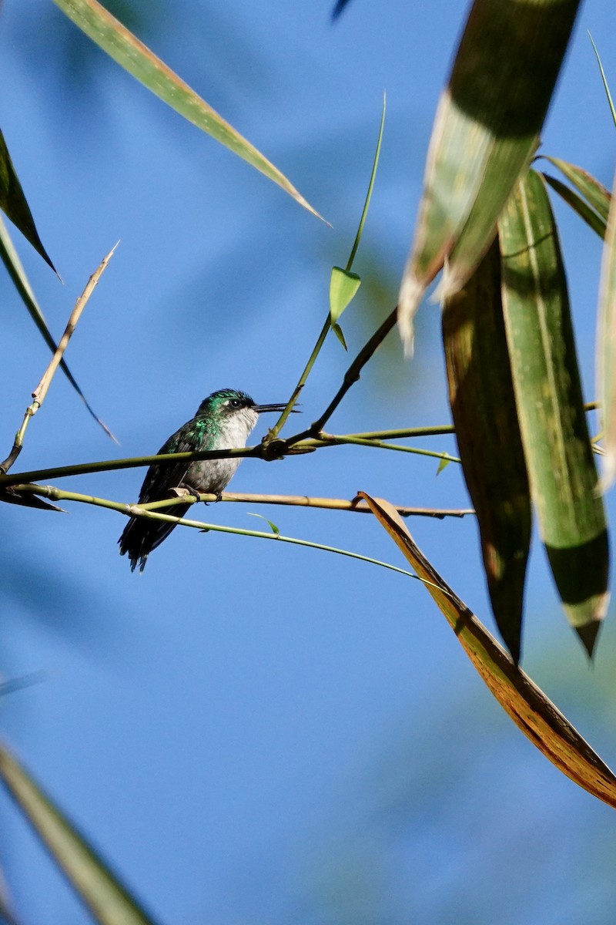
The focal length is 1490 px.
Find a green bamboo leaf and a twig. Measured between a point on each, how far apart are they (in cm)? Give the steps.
Green bamboo leaf: pixel (554, 408), depth ≈ 50.6 cm
Twig: pixel (241, 499), depth ≈ 57.5 cm
Difference in the image plane ≈ 11.4 cm
Depth difference = 57.5 − 50.6 = 6.9 cm
Straight-line distance = √(difference in the image plane² + depth difference²) = √(11.4² + 6.9²) = 13.3 cm
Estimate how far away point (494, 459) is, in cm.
51.3
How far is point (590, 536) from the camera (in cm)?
49.9
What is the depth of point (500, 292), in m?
0.517
